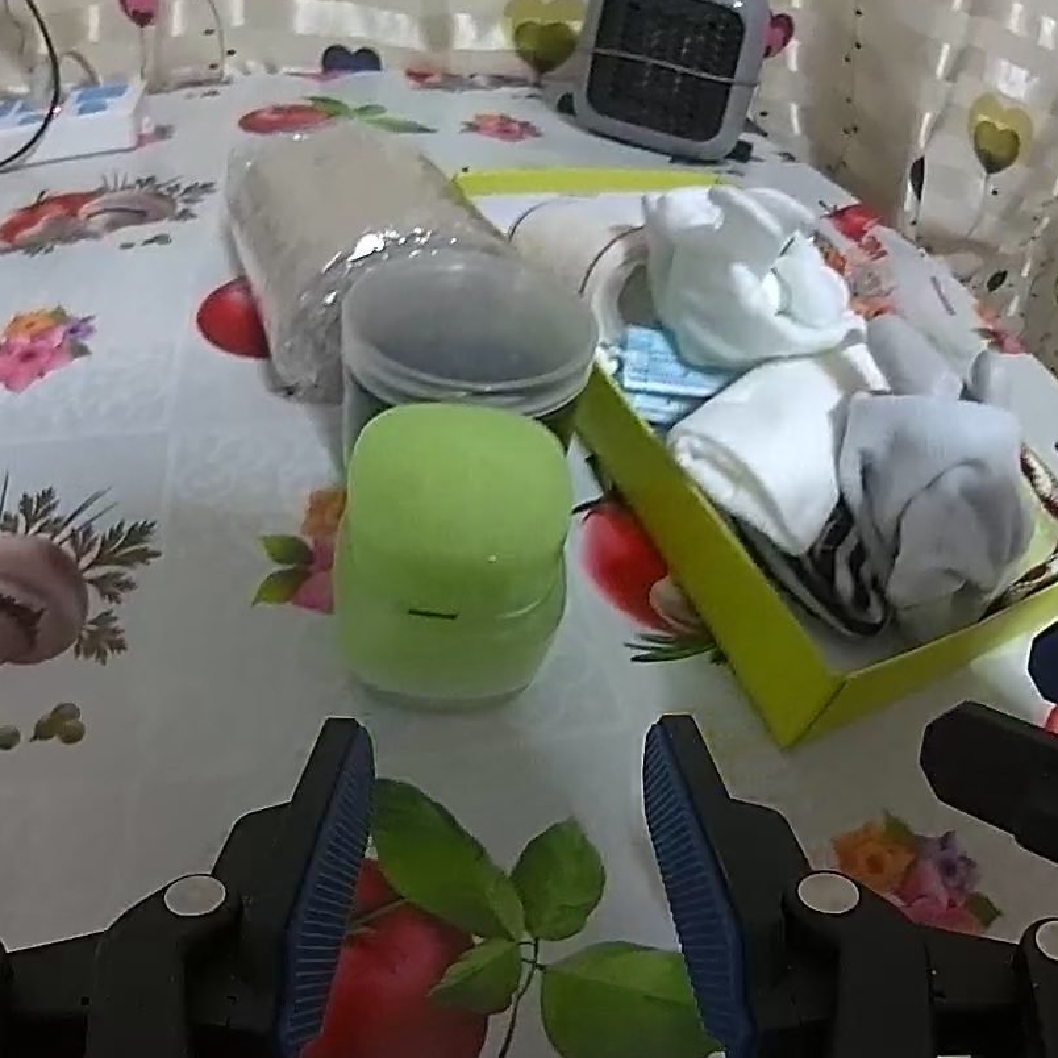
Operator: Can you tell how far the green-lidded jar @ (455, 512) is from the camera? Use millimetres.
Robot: 163 mm.
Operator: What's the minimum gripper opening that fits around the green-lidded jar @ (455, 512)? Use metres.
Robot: 0.047 m.
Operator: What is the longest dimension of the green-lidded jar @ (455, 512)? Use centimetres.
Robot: 7.0 cm.
